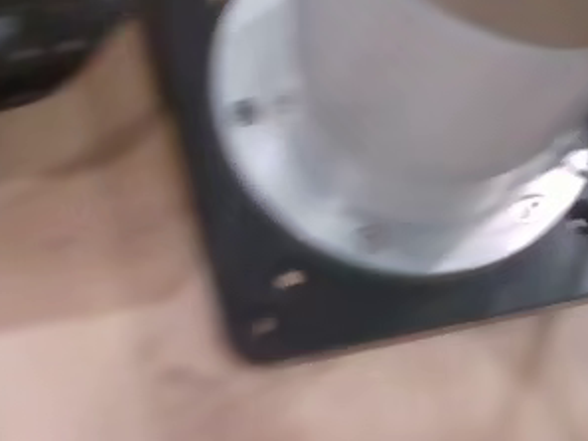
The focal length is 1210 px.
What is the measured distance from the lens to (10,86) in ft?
0.926

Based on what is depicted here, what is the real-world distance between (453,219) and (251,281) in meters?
0.065

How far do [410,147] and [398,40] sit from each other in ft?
0.123

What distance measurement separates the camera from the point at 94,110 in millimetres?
375

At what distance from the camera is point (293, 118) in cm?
34.1

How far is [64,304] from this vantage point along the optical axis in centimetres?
35.1

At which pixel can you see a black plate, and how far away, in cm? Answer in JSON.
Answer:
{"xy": [257, 269], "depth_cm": 36.1}

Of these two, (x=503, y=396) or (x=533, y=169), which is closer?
(x=533, y=169)

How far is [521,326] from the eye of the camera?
0.376 metres

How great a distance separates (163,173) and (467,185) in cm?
10.4

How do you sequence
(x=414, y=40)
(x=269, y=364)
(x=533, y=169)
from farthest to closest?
(x=269, y=364) > (x=533, y=169) > (x=414, y=40)

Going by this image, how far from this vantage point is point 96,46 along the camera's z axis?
28.3 cm

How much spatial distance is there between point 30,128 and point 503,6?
174 mm

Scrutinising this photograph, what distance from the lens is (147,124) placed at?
1.235ft

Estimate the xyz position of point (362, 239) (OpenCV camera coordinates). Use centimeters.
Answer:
(2.0, 0.5, 35.1)

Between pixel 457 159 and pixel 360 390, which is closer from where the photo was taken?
pixel 457 159

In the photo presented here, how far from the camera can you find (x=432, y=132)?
291mm

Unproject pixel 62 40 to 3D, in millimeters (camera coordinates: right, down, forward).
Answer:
(-52, -40, 278)
